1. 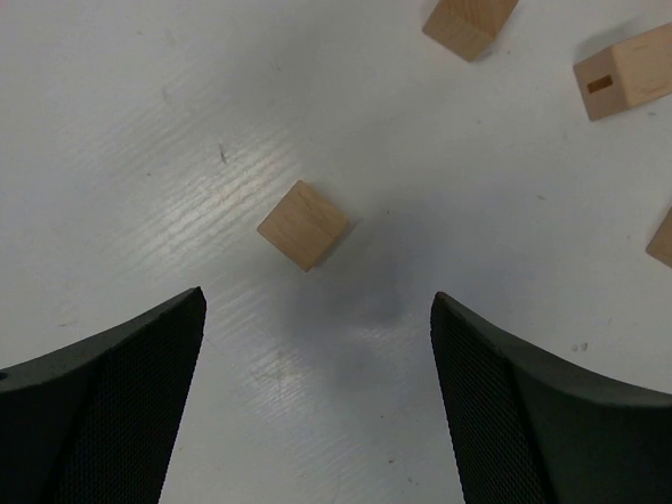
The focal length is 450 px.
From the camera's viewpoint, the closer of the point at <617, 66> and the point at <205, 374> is the point at <617, 66>.
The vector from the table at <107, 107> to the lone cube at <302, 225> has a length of 11 cm.
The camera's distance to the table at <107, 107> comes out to 21 cm.
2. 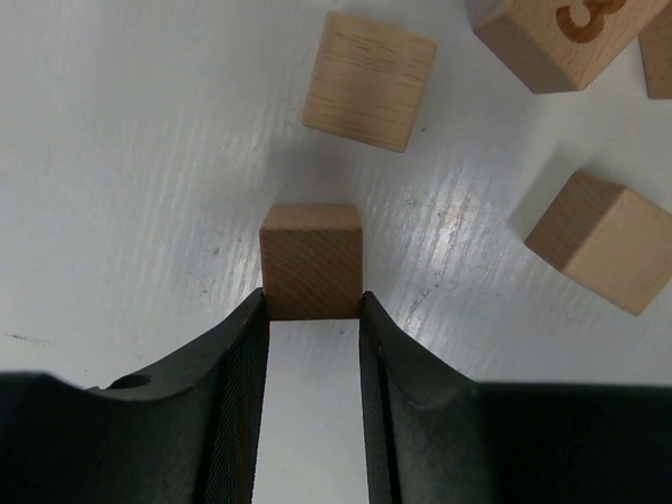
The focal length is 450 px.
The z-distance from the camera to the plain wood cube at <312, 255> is 13 cm.
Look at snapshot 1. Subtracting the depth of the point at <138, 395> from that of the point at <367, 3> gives 11 cm.
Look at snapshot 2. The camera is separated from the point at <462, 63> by 14 cm.
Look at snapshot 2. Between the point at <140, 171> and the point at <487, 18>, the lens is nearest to the point at <487, 18>.
